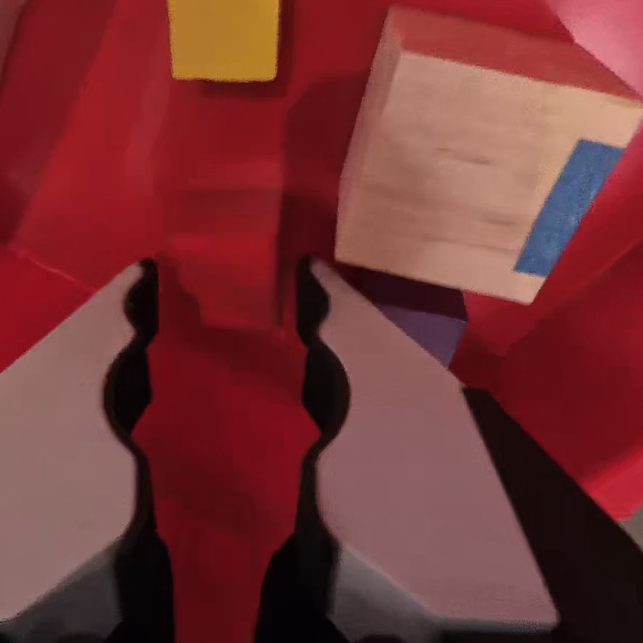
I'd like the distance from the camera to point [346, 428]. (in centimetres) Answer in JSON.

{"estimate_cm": 8.9}

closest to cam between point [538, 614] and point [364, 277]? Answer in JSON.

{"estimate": "point [538, 614]"}

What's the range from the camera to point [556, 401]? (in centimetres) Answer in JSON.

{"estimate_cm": 15.7}

